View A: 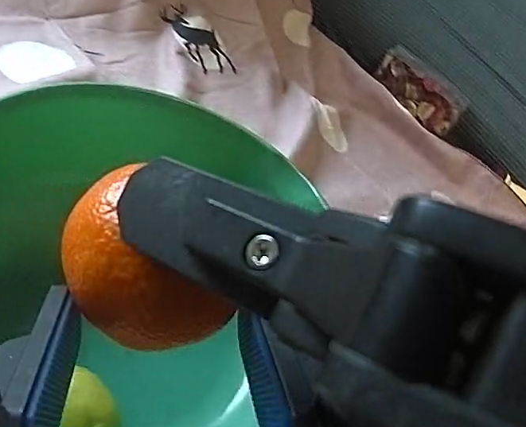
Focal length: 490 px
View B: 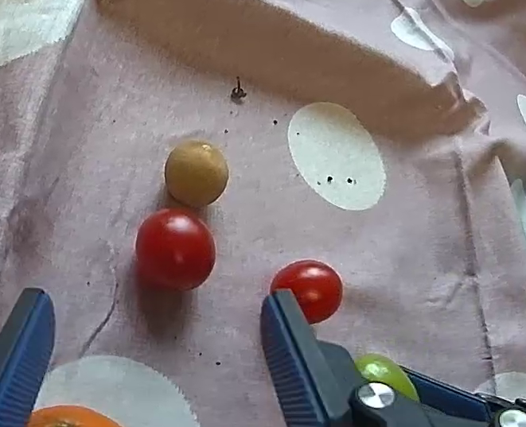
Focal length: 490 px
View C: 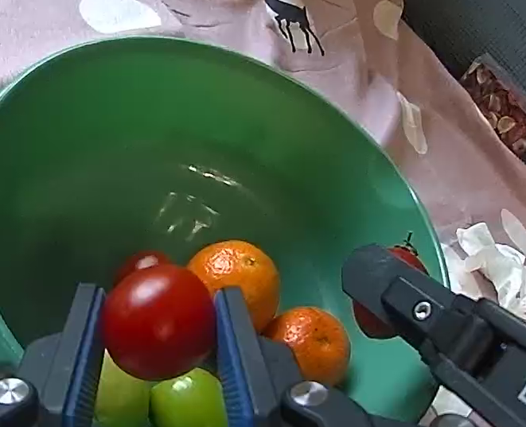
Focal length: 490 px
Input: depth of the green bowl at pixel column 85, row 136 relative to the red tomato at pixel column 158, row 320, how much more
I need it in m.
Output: around 0.113 meters
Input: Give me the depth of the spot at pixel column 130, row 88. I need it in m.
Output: around 0.229 meters
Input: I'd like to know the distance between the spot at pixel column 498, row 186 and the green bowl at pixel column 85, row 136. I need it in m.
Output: around 0.500 meters
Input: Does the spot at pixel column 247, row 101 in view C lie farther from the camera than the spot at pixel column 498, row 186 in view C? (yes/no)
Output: no
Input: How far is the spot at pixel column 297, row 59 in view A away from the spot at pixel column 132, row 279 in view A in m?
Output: around 0.552 meters
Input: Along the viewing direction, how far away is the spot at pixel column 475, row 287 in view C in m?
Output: around 0.384 meters
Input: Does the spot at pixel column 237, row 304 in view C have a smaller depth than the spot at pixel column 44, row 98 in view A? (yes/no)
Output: yes
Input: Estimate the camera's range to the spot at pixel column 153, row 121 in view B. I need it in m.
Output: around 0.219 meters
